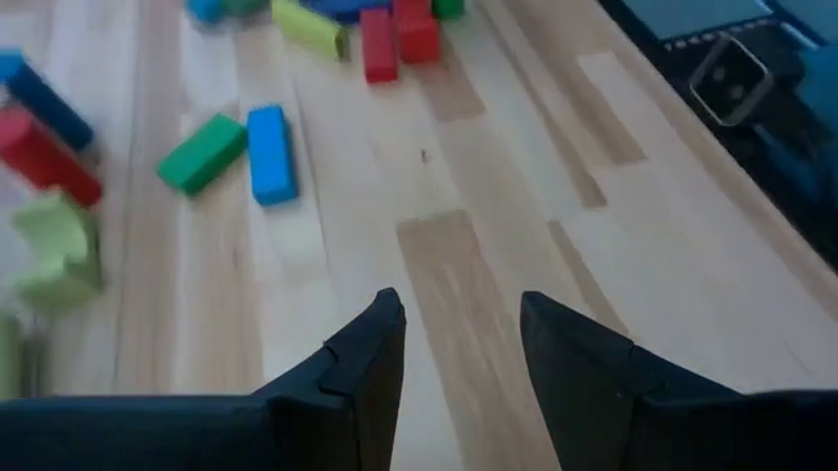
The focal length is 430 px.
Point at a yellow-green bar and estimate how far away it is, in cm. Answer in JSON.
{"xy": [309, 28], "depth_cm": 33.5}
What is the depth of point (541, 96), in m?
0.316
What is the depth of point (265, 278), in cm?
24.8
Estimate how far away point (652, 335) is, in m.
0.223
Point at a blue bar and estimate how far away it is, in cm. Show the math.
Position in the image: (271, 175)
Opposite edges: (250, 158), (291, 152)
Size in pixels = √((291 − 250)² + (158 − 152)²) = 41 px
True size ≈ 2.6 cm
Depth = focal length × true size ÷ size in pixels = 430 × 2.6 ÷ 41 = 27.3 cm
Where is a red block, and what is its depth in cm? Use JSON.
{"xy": [33, 155], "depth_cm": 23.9}
